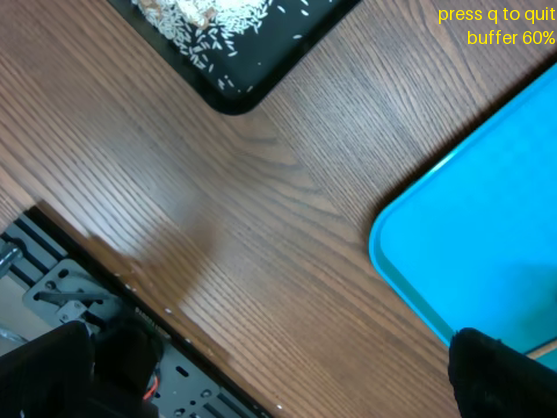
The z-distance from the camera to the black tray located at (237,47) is 30.1 centimetres.
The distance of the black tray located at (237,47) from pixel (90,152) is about 15.8 centimetres.
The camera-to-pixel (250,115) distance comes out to 32.3 centimetres.
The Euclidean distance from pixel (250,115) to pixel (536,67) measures 24.5 centimetres.
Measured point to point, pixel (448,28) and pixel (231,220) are 24.5 centimetres apart.
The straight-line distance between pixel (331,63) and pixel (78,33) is 20.5 centimetres.
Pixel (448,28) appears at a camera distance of 30.6 centimetres.
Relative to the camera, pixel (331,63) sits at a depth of 31.2 centimetres.
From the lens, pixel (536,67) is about 31.7 centimetres away.
